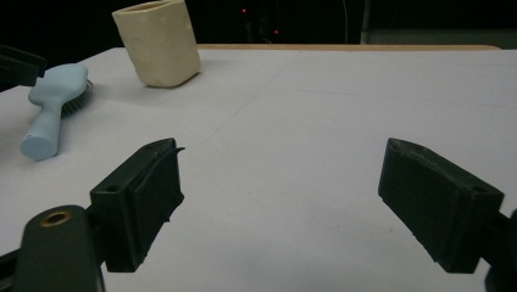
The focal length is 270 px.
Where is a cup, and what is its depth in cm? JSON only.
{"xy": [153, 22], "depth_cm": 33.6}
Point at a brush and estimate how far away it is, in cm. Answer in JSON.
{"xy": [60, 93], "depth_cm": 34.7}
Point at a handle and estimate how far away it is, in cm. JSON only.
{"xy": [38, 145], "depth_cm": 26.8}
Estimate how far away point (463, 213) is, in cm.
6.9
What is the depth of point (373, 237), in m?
0.157
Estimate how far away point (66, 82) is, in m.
0.369
